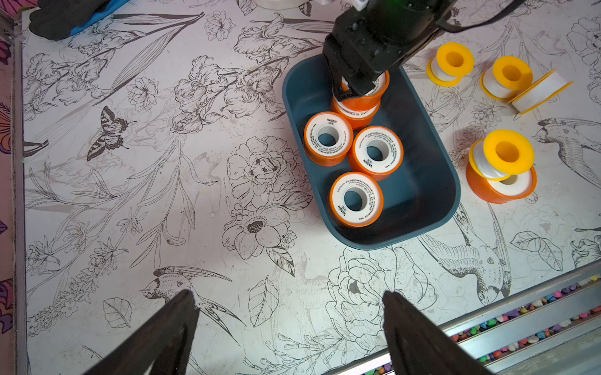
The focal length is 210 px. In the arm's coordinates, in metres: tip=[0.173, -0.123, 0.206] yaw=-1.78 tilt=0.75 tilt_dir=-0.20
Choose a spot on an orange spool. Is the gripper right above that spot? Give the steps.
Orange spool: at (364, 103)
Going straight down, the gripper lands at: (292, 266)
Offset right in the image ≈ 0.099 m
Offset up in the image ≈ 0.199 m
Image right, in the arm's axes = (cos(yaw), sin(yaw)) = (cos(-1.78), sin(-1.78)) = (-0.208, -0.978)
Image up, in the arm's axes = (-sin(yaw), cos(yaw)) = (0.978, -0.208)
Move = offset right · image right + offset up · image up = 0.099 · (-0.208, -0.978) + 0.199 · (0.978, -0.208) = (0.174, -0.138) m
Target = tip + move = (0.173, -0.123) + (0.174, -0.138) = (0.347, -0.261) m
Distance to move = √(0.174² + (-0.138)²) = 0.222 m
Lined up (within 0.02 m)? 0.222 ≥ 0.02, so no
